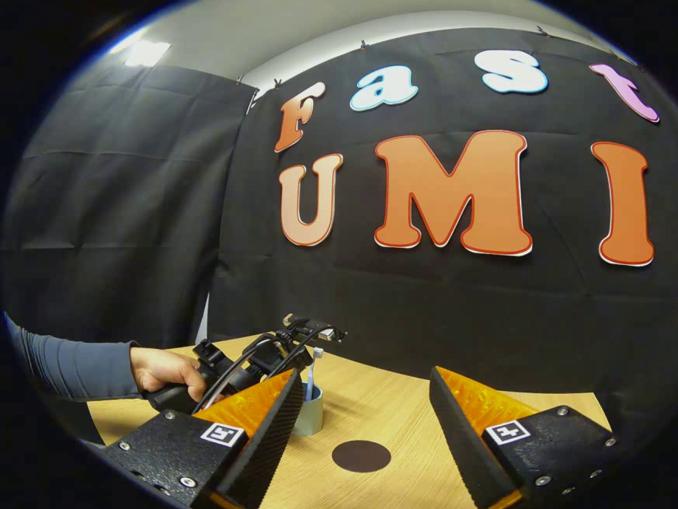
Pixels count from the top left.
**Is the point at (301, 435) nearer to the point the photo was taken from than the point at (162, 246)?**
yep

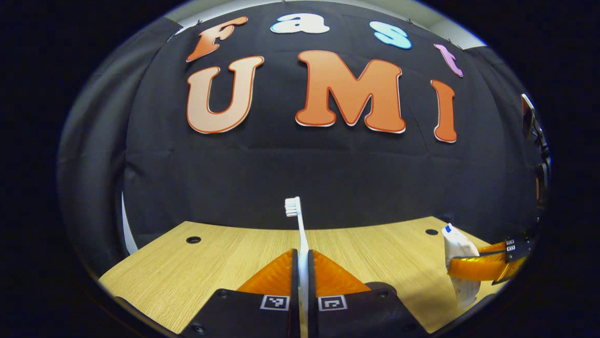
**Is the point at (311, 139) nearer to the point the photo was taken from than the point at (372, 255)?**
nope

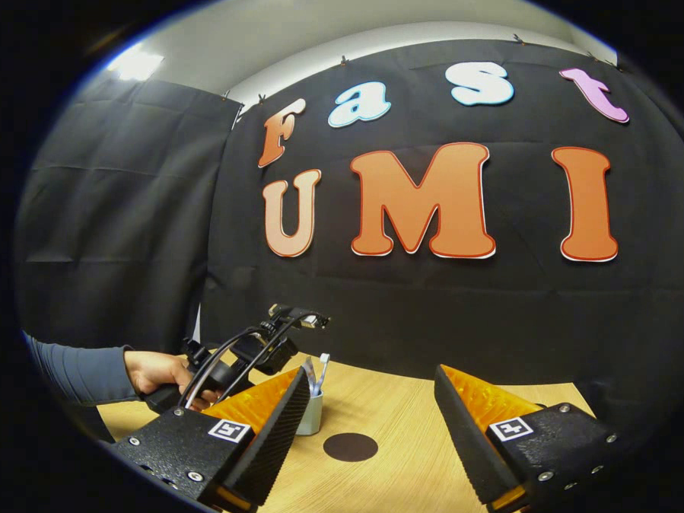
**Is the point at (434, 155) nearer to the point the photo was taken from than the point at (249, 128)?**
yep

